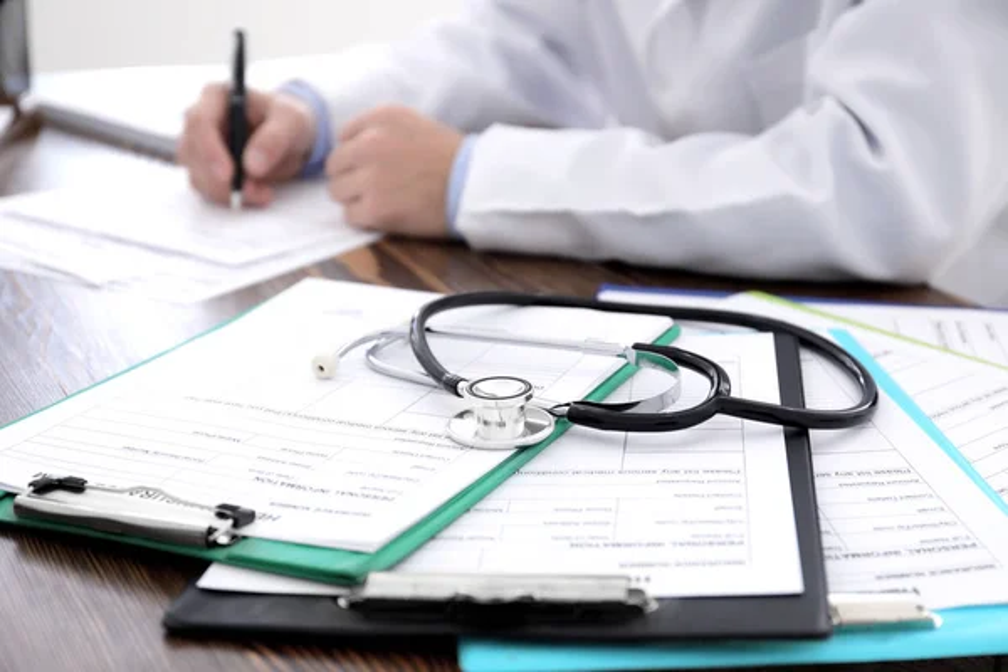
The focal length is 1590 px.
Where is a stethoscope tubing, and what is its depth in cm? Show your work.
Location: (679, 357)
Edge pixels: (410, 330), (877, 397)
Size in pixels = sqrt((877 - 410)**2 + (397 - 330)**2) = 472 px
Actual size ~ 19.7 cm
Distance = focal length * actual size / size in pixels = 1590 * 19.7 / 472 = 66.4 cm
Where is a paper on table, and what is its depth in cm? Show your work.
Location: (634, 501)
Edge pixels: (205, 587), (785, 471)
Size in pixels = sqrt((785 - 205)**2 + (587 - 471)**2) = 591 px
Actual size ~ 22.7 cm
Distance = focal length * actual size / size in pixels = 1590 * 22.7 / 591 = 61.1 cm
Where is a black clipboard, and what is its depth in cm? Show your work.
Location: (642, 627)
Edge pixels: (173, 632), (819, 551)
Size in pixels = sqrt((819 - 173)**2 + (632 - 551)**2) = 651 px
Actual size ~ 22.7 cm
Distance = focal length * actual size / size in pixels = 1590 * 22.7 / 651 = 55.4 cm
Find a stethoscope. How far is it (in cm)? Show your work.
Location: (651, 414)
Edge pixels: (313, 363), (877, 393)
Size in pixels = sqrt((877 - 313)**2 + (393 - 363)**2) = 565 px
Actual size ~ 23.4 cm
Distance = focal length * actual size / size in pixels = 1590 * 23.4 / 565 = 65.9 cm
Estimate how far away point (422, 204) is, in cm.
101.9
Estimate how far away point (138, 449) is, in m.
0.651
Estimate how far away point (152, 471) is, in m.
0.633
